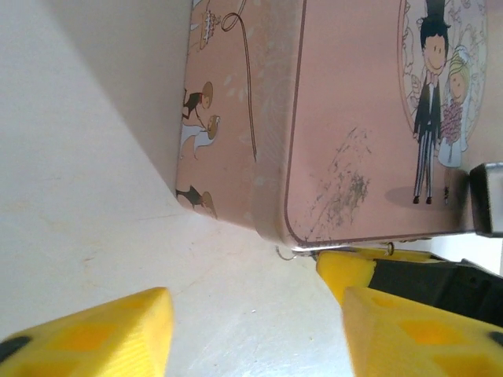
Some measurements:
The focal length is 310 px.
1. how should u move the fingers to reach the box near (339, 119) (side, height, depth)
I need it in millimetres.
30mm to the right, 44mm up and 45mm forward
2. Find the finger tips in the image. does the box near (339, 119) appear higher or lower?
higher
